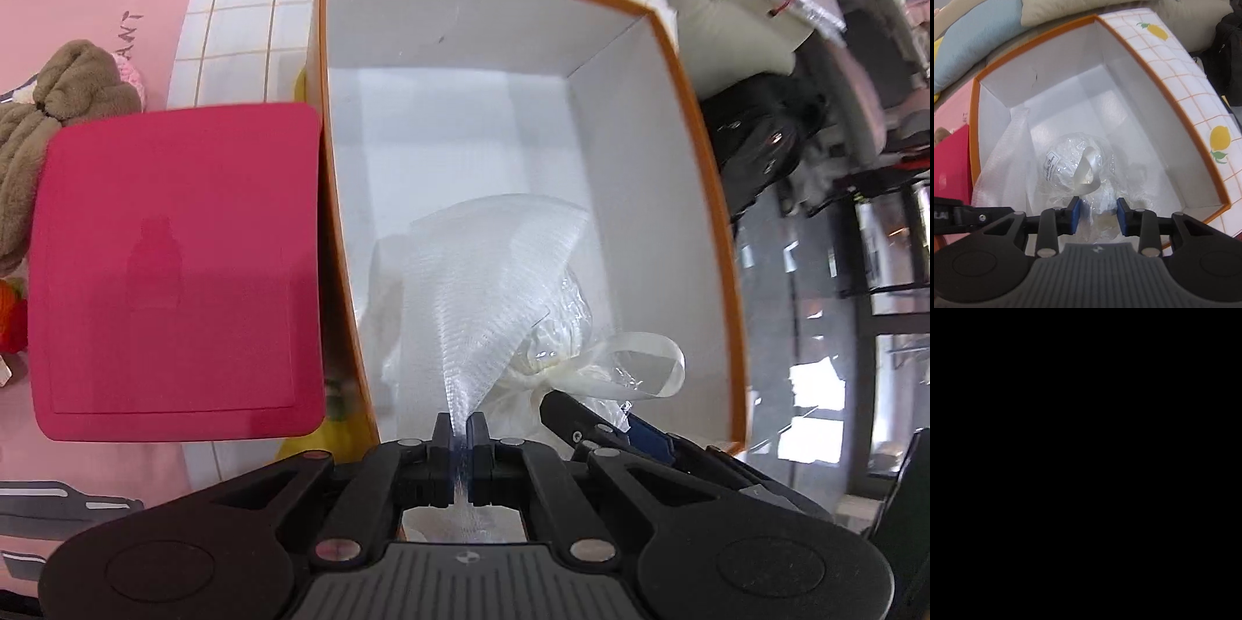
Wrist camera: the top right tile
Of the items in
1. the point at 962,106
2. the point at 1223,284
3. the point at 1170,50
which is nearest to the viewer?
the point at 1223,284

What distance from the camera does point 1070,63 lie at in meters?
0.283

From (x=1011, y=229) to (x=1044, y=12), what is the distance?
1.658ft

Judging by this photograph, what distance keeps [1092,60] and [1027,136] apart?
0.178 m

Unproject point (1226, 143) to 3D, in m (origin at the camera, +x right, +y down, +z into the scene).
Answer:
(0.223, -0.020, 0.224)

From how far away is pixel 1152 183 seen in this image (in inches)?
9.15

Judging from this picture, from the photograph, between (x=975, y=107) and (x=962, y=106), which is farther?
(x=962, y=106)

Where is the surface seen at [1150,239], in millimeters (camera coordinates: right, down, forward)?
(25, 35, 63)

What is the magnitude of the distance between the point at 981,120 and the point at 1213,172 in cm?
27.6

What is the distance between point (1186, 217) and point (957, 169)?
227 millimetres

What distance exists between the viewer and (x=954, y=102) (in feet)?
1.358

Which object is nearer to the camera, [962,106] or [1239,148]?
[1239,148]

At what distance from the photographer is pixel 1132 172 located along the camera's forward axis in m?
0.244

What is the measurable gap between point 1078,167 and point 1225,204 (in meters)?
0.125

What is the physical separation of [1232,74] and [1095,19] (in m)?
0.601

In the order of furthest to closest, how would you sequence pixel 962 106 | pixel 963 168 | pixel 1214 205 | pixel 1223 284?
pixel 962 106 → pixel 963 168 → pixel 1214 205 → pixel 1223 284

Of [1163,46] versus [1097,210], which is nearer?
[1097,210]

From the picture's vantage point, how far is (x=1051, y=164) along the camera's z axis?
0.143 m

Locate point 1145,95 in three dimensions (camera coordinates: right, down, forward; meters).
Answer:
(0.068, -0.070, 0.194)

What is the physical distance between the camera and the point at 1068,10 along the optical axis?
365 millimetres

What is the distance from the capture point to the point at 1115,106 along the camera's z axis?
0.279 m

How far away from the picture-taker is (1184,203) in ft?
0.693

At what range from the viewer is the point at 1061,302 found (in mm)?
35
